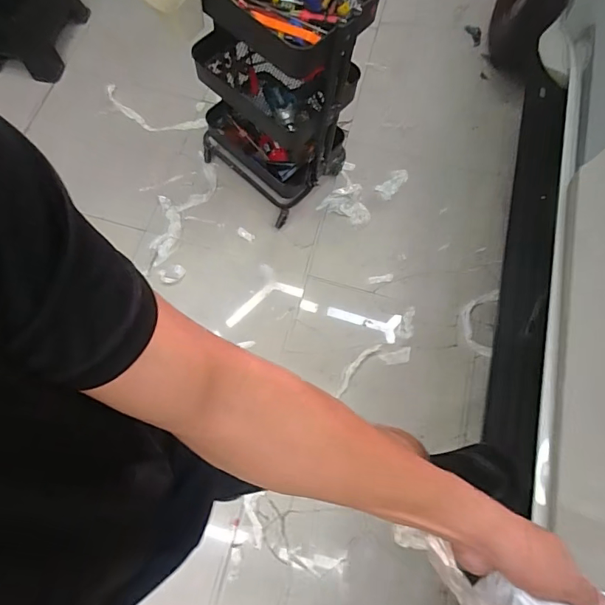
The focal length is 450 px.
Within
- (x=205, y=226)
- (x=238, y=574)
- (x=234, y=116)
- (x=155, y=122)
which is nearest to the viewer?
(x=238, y=574)

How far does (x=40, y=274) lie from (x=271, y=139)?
1.347 m

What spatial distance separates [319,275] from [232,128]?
60.2 centimetres

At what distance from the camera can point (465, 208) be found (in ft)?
5.465

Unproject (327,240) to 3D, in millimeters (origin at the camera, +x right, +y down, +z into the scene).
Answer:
(92, -231, 1632)

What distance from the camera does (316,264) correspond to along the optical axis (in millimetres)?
1608

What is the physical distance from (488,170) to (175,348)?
173.5 centimetres

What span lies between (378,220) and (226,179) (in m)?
0.585

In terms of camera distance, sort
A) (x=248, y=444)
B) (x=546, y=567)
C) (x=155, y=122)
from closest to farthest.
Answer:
(x=248, y=444)
(x=546, y=567)
(x=155, y=122)

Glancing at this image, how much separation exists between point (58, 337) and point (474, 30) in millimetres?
2234

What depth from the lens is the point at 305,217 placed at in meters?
1.620

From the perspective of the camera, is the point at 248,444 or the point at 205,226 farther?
the point at 205,226

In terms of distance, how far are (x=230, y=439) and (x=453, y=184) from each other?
1.605 m

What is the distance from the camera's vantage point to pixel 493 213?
1.658 m

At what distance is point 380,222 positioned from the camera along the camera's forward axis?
1.657 metres

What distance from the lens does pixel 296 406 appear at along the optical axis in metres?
0.338

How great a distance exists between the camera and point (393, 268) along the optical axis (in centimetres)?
160.7

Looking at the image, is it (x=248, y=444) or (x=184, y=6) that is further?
(x=184, y=6)

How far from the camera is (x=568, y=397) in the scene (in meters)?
1.196

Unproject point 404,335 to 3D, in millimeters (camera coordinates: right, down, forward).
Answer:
(342, 104, 1532)

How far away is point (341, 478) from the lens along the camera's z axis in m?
0.347

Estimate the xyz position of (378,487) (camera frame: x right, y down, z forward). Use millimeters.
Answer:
(58, 141, 362)
